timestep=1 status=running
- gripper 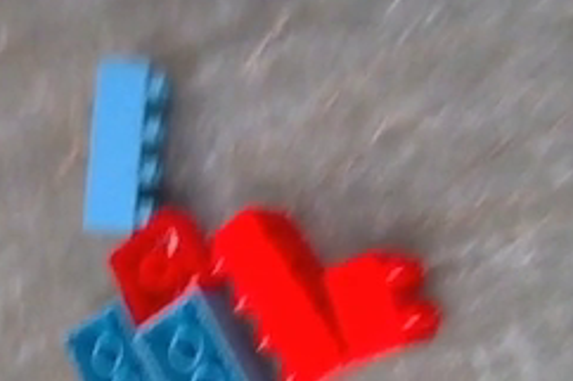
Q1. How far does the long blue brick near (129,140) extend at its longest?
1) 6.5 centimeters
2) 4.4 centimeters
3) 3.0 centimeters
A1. 1

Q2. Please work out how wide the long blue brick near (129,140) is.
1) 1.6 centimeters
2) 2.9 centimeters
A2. 2

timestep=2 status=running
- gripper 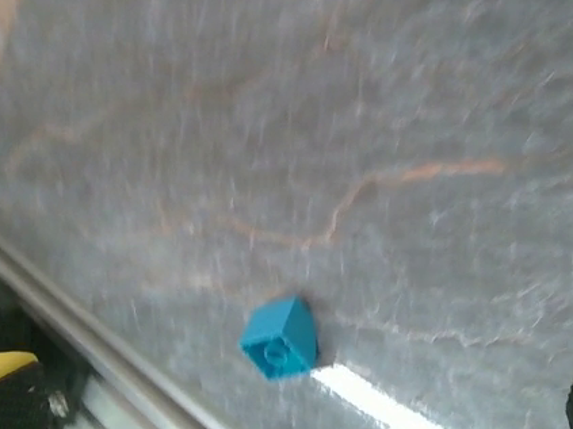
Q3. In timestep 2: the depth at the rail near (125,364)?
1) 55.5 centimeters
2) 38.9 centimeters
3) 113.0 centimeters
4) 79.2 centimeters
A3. 2

